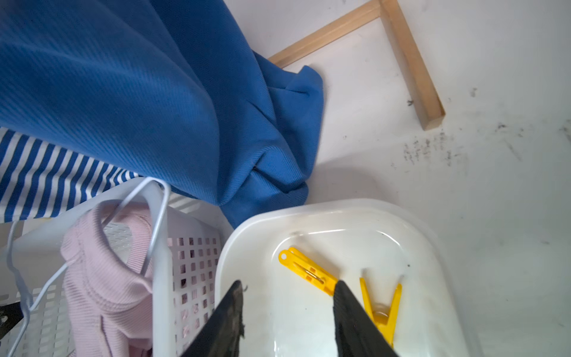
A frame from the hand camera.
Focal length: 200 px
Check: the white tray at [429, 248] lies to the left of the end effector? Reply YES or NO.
NO
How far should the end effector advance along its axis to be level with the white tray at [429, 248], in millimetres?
22 millimetres ahead.
